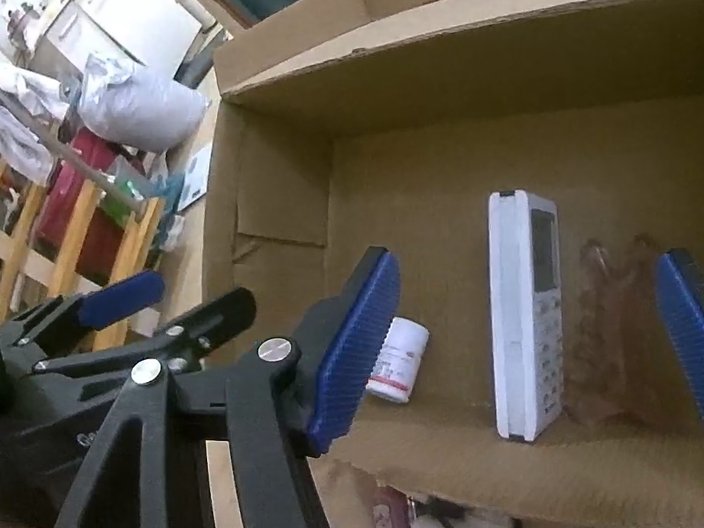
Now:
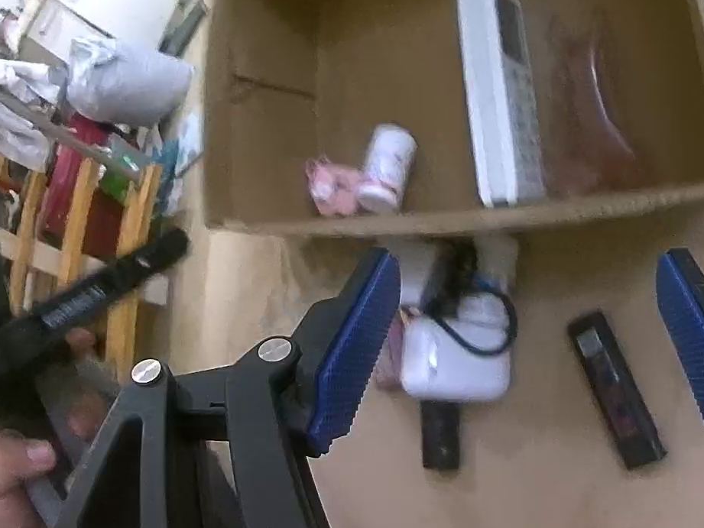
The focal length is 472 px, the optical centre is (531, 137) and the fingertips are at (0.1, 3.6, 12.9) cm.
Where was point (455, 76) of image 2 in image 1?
[479, 278]
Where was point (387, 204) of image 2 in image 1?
[395, 399]
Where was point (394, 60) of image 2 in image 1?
[414, 237]
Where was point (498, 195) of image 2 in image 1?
[516, 433]
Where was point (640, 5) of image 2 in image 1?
[688, 236]
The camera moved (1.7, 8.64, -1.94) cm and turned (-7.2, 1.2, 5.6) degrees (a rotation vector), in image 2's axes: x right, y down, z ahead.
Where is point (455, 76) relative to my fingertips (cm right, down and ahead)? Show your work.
Same point in image 1: (479, 278)
Lens distortion: small
With the camera's turn undone = (479, 278) rotated by (7.2, -1.2, -5.6) degrees = (481, 220)
Shift in y = 220 - 76 = 144 px
Pixels from centre = 220 - 137 = 83 px
Depth = (focal length × move down - pixels from centre × move ahead) / shift = (472 × 8.64 - 83 × (-1.94)) / 144 = (4078.08 - (-161.02)) / 144 = 4239.1 / 144 = 29.4 cm
Right of the camera = (x - centre x) × depth / focal length = (455 - 531) × 29.4 / 472 = -4.7 cm
Down from the camera = (y - centre y) × depth / focal length = (76 - 137) × 29.4 / 472 = -3.8 cm
Offset = (right, down, depth) - fingertips = (-4.7, -3.8, 29.4) - (0.1, 3.6, 12.9) = (-4.8, -7.4, 16.5) cm
Would closing now pinch that exact spot? no
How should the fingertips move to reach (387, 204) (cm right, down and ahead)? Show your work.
Same point in image 1: (395, 399)
Lens distortion: too large to triangulate
Depth by eye ≈ 26.7 cm
Right of the camera ≈ -8.5 cm
Down from the camera ≈ 3.9 cm
Offset = (right, down, depth) - fingertips = (-8.5, 3.9, 26.7) - (0.1, 3.6, 12.9) = (-8.6, 0.3, 13.8) cm
Would closing now pinch that exact spot? no
